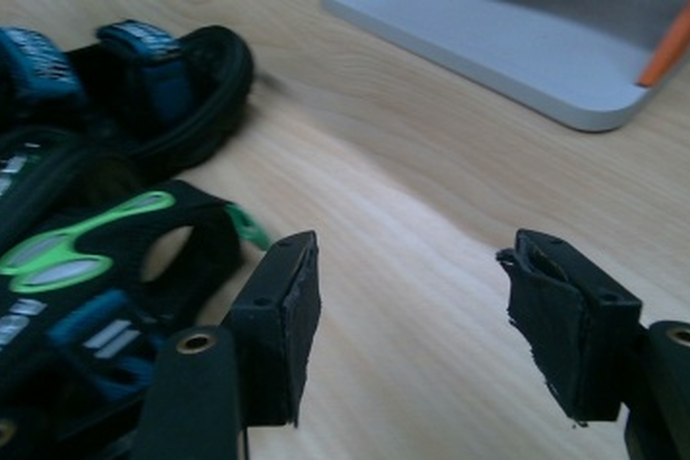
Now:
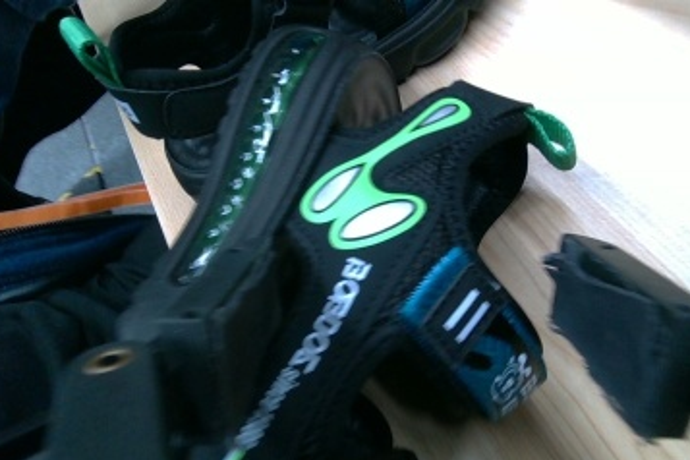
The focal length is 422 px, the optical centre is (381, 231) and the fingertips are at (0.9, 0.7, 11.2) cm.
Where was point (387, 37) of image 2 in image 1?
[145, 144]
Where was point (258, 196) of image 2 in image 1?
out of view
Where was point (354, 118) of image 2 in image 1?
[84, 200]
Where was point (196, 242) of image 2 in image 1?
out of view
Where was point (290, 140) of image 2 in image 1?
[6, 213]
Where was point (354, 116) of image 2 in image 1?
[84, 199]
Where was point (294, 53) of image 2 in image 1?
[31, 147]
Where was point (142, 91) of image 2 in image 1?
out of view
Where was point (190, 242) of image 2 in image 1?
out of view
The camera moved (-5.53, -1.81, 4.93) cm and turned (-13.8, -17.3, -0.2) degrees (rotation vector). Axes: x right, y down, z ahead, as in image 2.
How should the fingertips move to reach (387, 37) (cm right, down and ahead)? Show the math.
In image 1: (145, 144)
Lens distortion: small
Corrected for the turn = (145, 144) rotated by (13.8, 17.3, 0.2) degrees = (281, 46)
Disparity in x = 281 - 387 = -106 px
Pixels from centre = 281 - 381 = -100 px
Depth = (focal length * move right - pixels from centre * move ahead) / disparity = (422 * (-5.53) - (-100) * 4.93) / (-106) = (-2333.66 - (-493)) / (-106) = -1840.66 / (-106) = 17.4 cm
Right of the camera = (x - centre x) * depth / focal length = (387 - 381) * 17.4 / 422 = 0.2 cm
Down from the camera = (y - centre y) * depth / focal length = (37 - 231) * 17.4 / 422 = -8.0 cm
Offset = (right, down, depth) - fingertips = (0.2, -8.0, 17.4) - (0.9, 0.7, 11.2) = (-0.7, -8.7, 6.2) cm
Between the fingers? no
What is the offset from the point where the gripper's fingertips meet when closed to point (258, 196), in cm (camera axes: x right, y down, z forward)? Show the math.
In image 1: out of view, so can't triangulate
Depth by eye ~ 11.9 cm
Right of the camera = (x - centre x) * depth / focal length = (258 - 381) * 11.9 / 422 = -3.5 cm
Down from the camera = (y - centre y) * depth / focal length = (196 - 231) * 11.9 / 422 = -1.0 cm
Offset = (right, down, depth) - fingertips = (-3.5, -1.0, 11.9) - (0.9, 0.7, 11.2) = (-4.4, -1.7, 0.7) cm
Between the fingers? maybe
